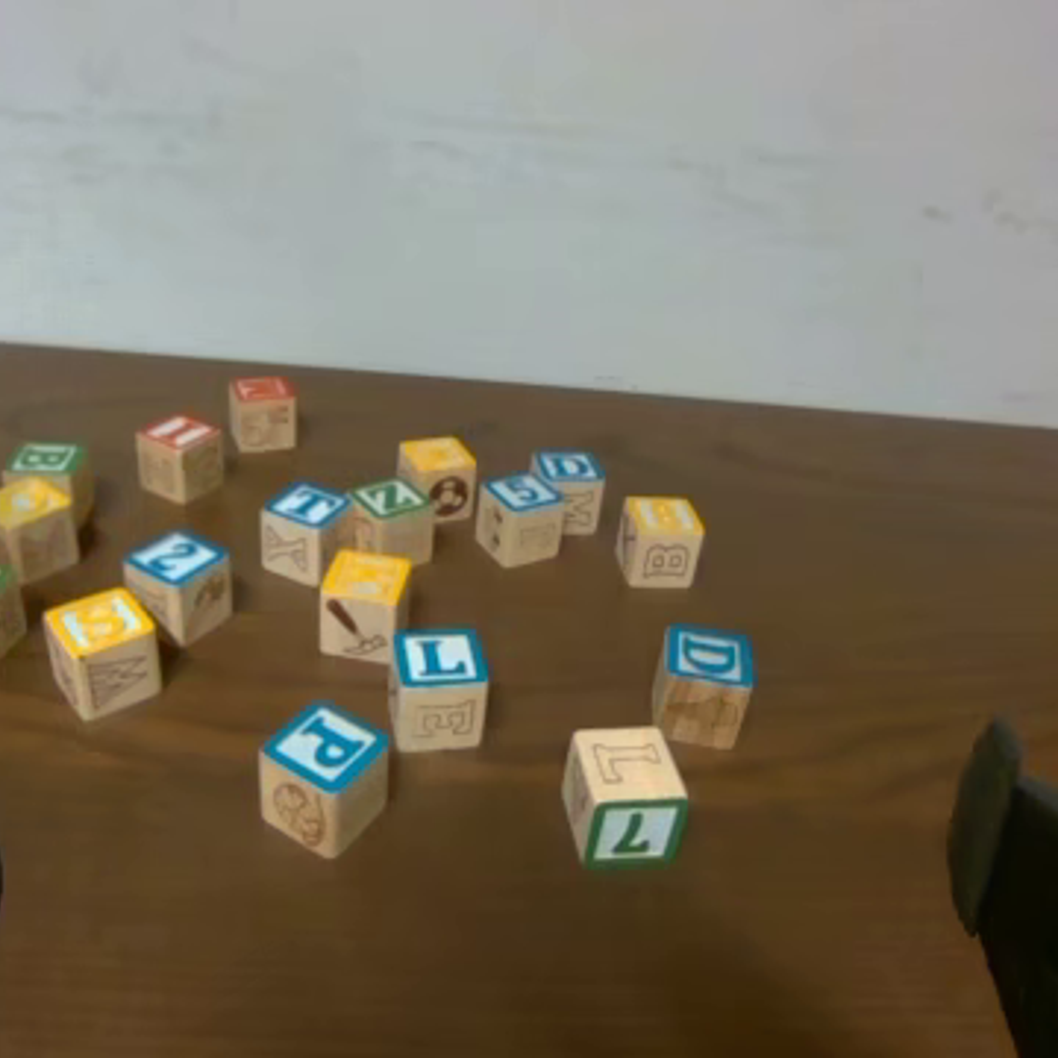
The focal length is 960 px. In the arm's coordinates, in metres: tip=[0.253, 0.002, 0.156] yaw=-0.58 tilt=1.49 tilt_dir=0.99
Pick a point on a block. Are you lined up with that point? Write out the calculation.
Block: at (330, 750)
Spot straight below the gripper: below the picture
Error right in the picture ≈ -0.035 m
Error up in the picture ≈ 0.150 m
Picture right, in the arm's axes = (cos(yaw), sin(yaw)) = (cos(-0.58), sin(-0.58)) = (0.836, -0.548)
Picture up, in the arm's axes = (-sin(yaw), cos(yaw)) = (0.548, 0.836)
Move = error right * picture right + error up * picture up = -0.035 * (0.836, -0.548) + 0.150 * (0.548, 0.836) = (0.053, 0.145) m
New position = tip + move = (0.253, 0.002) + (0.053, 0.145) = (0.306, 0.147) m
Length of the move = sqrt(0.053^2 + 0.145^2) = 0.154 m
Lined up (within 0.02 m)? 0.154 >= 0.02, so no
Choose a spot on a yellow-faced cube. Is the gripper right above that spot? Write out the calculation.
Yellow-faced cube: at (101, 630)
Spot straight below the gripper: below the picture
Error right in the picture ≈ -0.122 m
Error up in the picture ≈ 0.202 m
Picture right, in the arm's axes = (cos(yaw), sin(yaw)) = (cos(-0.58), sin(-0.58)) = (0.836, -0.548)
Picture up, in the arm's axes = (-sin(yaw), cos(yaw)) = (0.548, 0.836)
Move = error right * picture right + error up * picture up = -0.122 * (0.836, -0.548) + 0.202 * (0.548, 0.836) = (0.009, 0.236) m
New position = tip + move = (0.253, 0.002) + (0.009, 0.236) = (0.262, 0.238) m
Length of the move = sqrt(0.009^2 + 0.236^2) = 0.236 m
Lined up (within 0.02 m)? 0.236 >= 0.02, so no
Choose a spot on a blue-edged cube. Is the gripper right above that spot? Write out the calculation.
Blue-edged cube: at (439, 671)
Spot straight below the gripper: below the picture
Error right in the picture ≈ -0.003 m
Error up in the picture ≈ 0.191 m
Picture right, in the arm's axes = (cos(yaw), sin(yaw)) = (cos(-0.58), sin(-0.58)) = (0.836, -0.548)
Picture up, in the arm's axes = (-sin(yaw), cos(yaw)) = (0.548, 0.836)
Move = error right * picture right + error up * picture up = -0.003 * (0.836, -0.548) + 0.191 * (0.548, 0.836) = (0.102, 0.161) m
New position = tip + move = (0.253, 0.002) + (0.102, 0.161) = (0.355, 0.163) m
Length of the move = sqrt(0.102^2 + 0.161^2) = 0.191 m
Lined up (within 0.02 m)? 0.191 >= 0.02, so no
